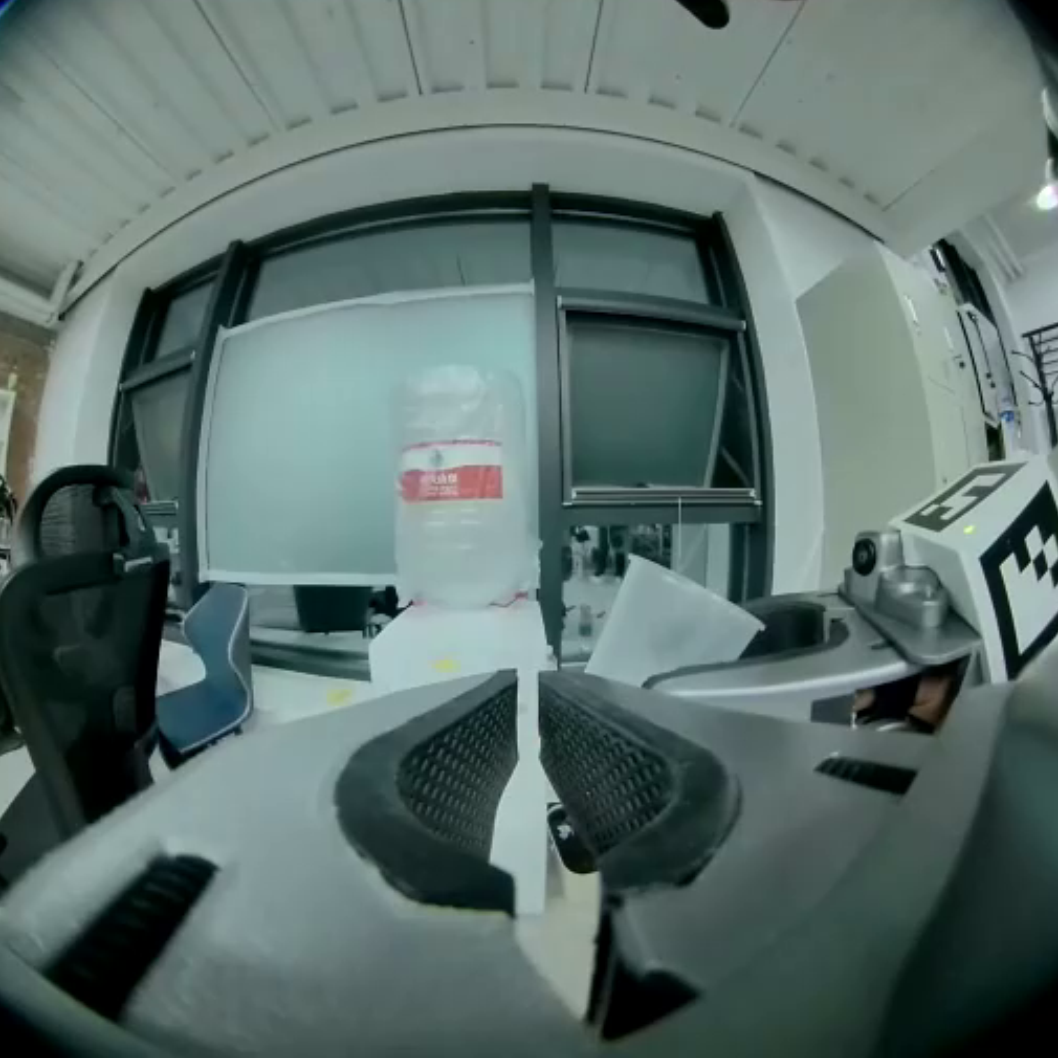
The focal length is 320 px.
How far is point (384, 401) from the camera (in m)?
1.170
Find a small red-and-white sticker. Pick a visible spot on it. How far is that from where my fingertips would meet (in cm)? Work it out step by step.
Where the fingertips would meet: at (550, 664), depth ≈ 11.0 cm
Small red-and-white sticker: at (447, 472), depth ≈ 50.8 cm
Forward = object depth - fingertip depth = 50.8 - 11.0 = 39.8 cm
Right of the fingertips ≈ -14.1 cm
Down from the fingertips ≈ -12.9 cm
Total distance = sqrt(forward^2 + right^2 + down^2) = sqrt(39.8^2 + (-14.1)^2 + (-12.9)^2) = 44.2 cm
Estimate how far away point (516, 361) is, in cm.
116.8
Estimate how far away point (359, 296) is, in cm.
120.7
